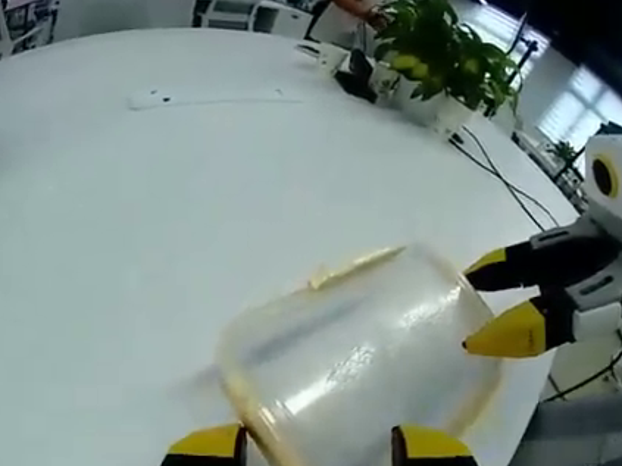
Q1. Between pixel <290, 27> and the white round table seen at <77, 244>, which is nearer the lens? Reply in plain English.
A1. It looks like the white round table seen at <77, 244> is nearer.

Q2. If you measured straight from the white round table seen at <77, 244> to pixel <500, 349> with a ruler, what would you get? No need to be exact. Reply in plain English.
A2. Looks like 0.30 metres.

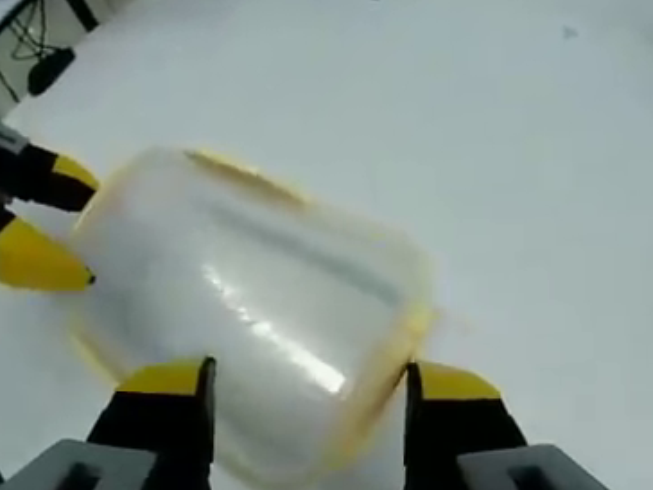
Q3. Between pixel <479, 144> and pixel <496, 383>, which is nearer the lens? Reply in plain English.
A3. It looks like pixel <496, 383> is nearer.

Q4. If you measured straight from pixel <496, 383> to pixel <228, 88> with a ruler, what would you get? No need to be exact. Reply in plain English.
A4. Looks like 0.31 metres.

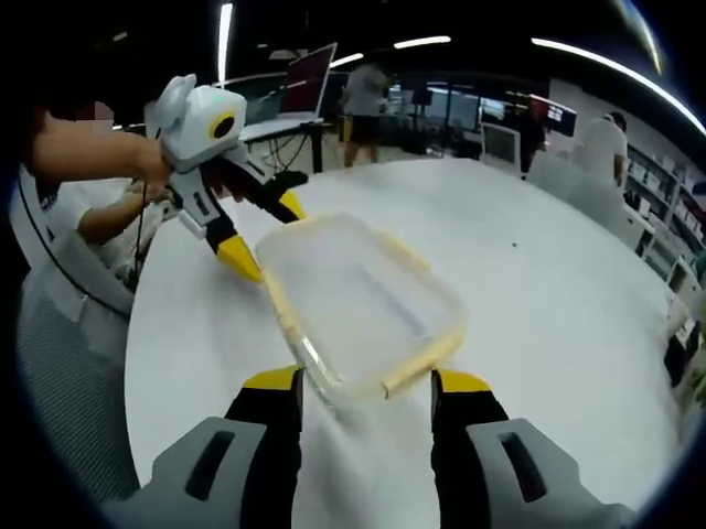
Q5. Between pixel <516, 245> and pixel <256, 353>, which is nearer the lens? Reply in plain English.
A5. It looks like pixel <256, 353> is nearer.

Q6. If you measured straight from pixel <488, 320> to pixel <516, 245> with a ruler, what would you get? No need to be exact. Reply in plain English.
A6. Looks like 0.20 metres.

